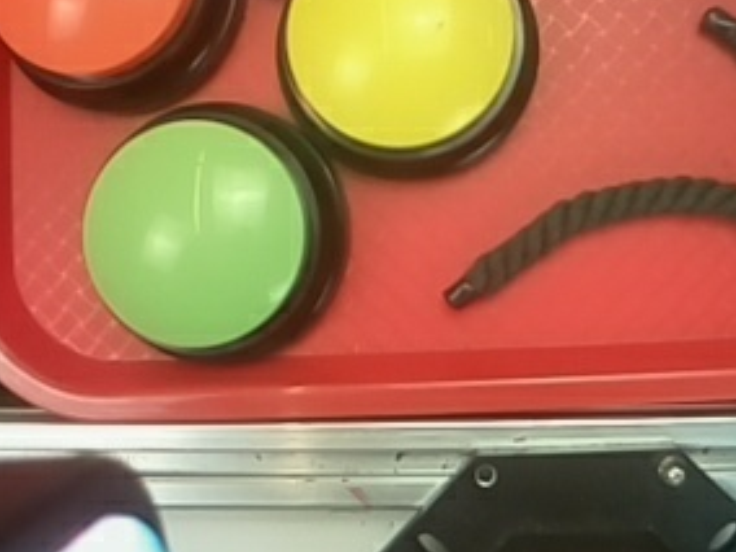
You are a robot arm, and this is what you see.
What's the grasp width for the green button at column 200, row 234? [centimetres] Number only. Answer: 7.1
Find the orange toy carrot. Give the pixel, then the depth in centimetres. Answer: Not in frame.
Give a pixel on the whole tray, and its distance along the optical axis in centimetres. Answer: column 566, row 320, 30.2 cm
